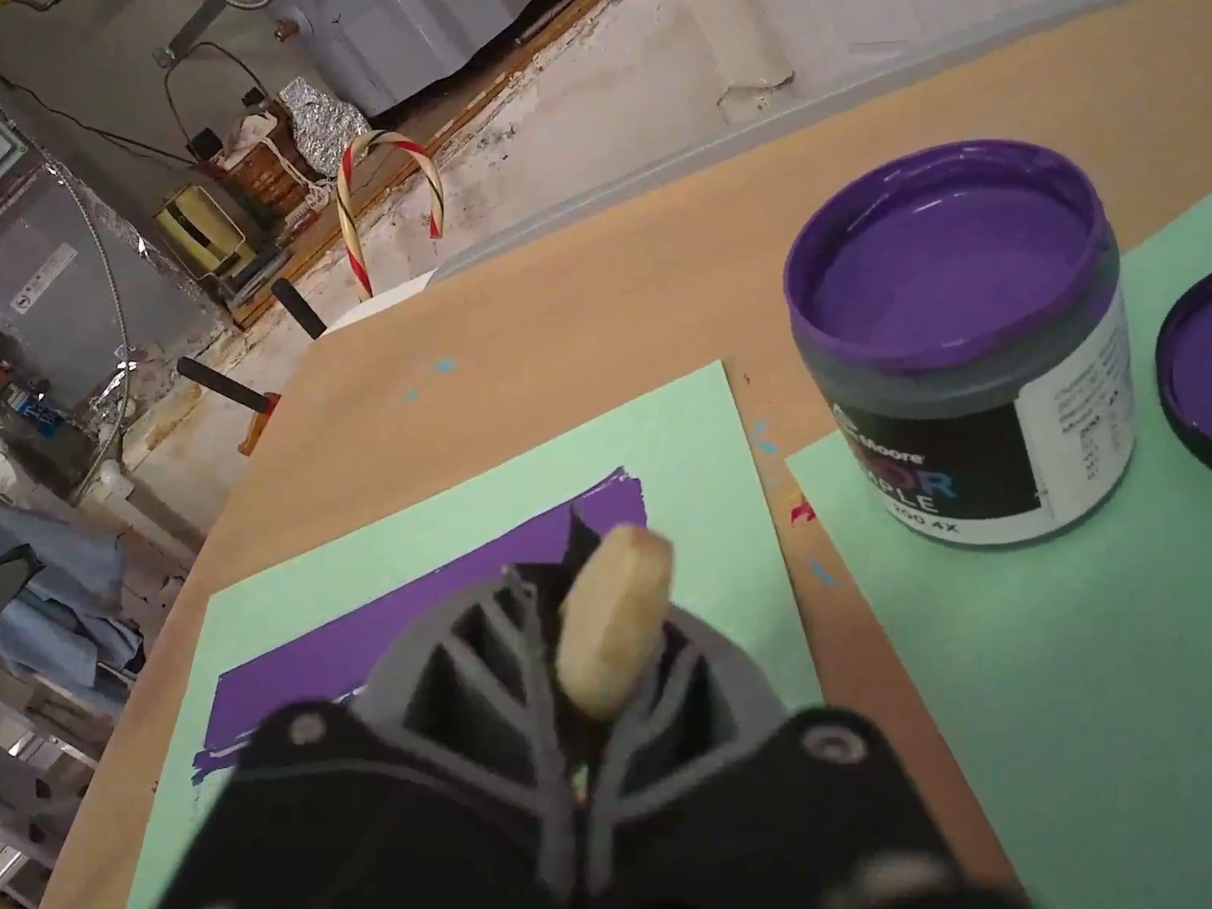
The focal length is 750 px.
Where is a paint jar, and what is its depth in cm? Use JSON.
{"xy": [954, 297], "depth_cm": 16.2}
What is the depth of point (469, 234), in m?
1.477
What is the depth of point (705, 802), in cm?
6.8
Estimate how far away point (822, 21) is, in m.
1.410
